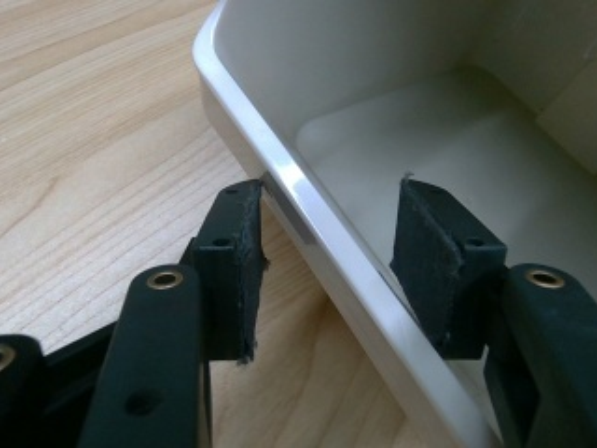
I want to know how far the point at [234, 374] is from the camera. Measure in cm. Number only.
12.8
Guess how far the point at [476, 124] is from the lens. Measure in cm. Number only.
19.3
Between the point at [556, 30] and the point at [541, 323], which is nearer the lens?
point at [541, 323]
